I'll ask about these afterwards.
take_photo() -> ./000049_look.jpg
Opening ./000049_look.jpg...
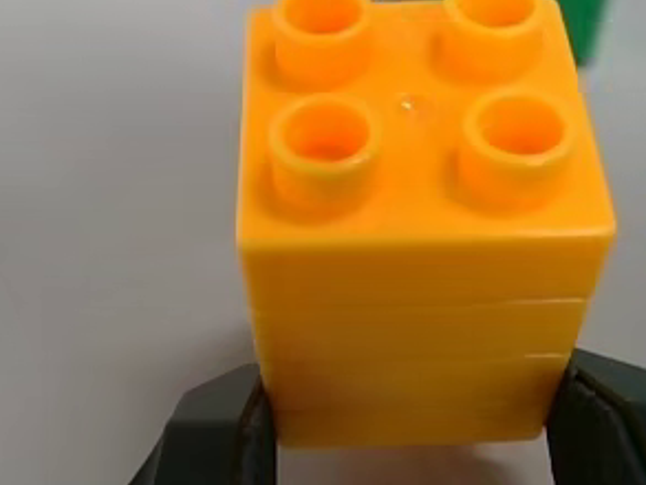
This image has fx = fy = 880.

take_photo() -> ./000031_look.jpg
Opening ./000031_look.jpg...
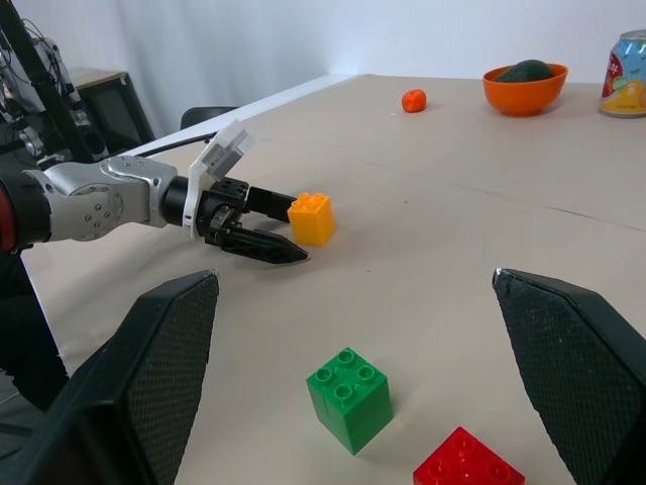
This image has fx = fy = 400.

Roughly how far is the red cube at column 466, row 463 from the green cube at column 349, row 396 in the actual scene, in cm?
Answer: approx. 5.6 centimeters
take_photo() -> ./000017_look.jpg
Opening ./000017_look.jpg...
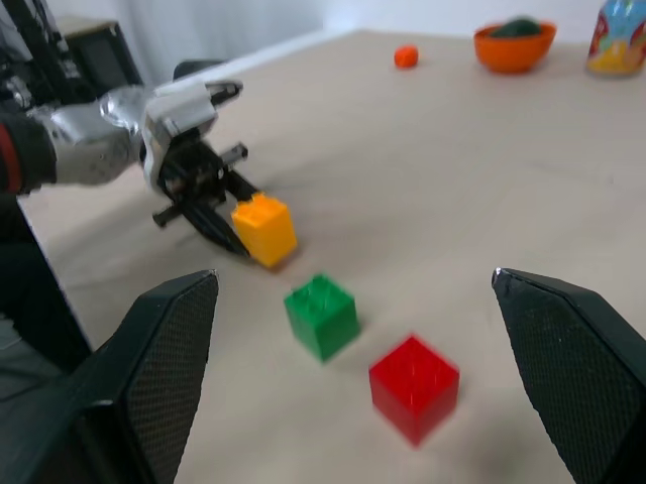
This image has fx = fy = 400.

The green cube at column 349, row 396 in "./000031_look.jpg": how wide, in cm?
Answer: approx. 4.6 centimeters
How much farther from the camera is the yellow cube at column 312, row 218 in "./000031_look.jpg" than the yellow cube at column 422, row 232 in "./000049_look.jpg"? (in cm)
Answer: 27.7 centimeters
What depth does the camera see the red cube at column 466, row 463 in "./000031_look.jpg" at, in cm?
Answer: approx. 15.6 centimeters
